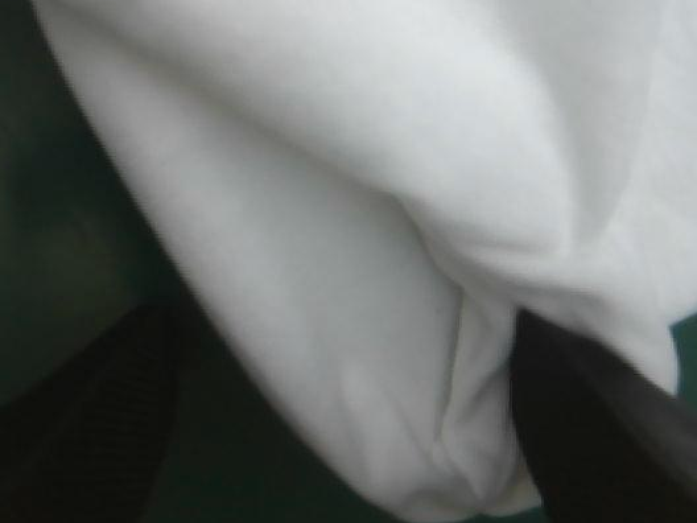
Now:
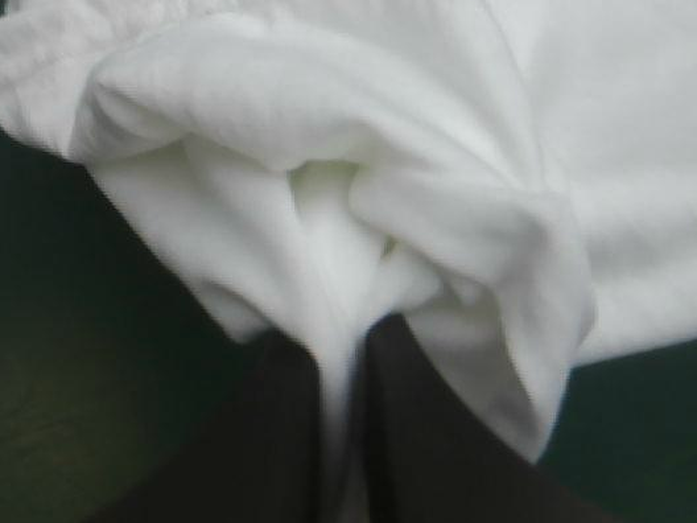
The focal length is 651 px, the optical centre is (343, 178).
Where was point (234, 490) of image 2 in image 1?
on the gripper
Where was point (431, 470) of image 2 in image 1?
on the gripper
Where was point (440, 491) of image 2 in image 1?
on the gripper
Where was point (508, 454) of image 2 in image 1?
on the gripper
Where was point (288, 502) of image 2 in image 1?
on the gripper
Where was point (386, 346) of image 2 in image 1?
on the gripper
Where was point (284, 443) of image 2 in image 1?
on the gripper
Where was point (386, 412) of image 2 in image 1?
on the gripper
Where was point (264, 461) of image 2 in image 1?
on the gripper
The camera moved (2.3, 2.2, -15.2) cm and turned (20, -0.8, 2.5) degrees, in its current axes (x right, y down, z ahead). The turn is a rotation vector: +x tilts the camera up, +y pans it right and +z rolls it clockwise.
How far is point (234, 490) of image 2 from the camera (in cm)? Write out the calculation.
Same point in image 1: it moves with the camera, so can't triangulate
Depth by eye ≈ 6.4 cm
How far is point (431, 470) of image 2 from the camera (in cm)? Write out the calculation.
Same point in image 1: it moves with the camera, so can't triangulate
Depth by eye ≈ 6.8 cm
